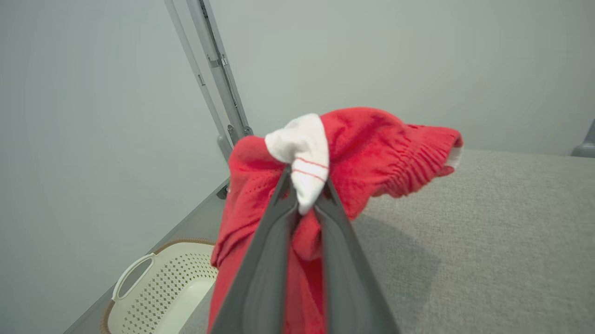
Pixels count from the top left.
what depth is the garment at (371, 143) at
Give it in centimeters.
About 11 centimetres.

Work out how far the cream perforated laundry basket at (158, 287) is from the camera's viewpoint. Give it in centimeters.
About 54 centimetres.

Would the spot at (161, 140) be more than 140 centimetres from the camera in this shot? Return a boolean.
False

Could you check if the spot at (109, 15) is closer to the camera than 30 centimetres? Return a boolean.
False

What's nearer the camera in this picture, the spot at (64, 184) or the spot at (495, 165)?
The spot at (495, 165).

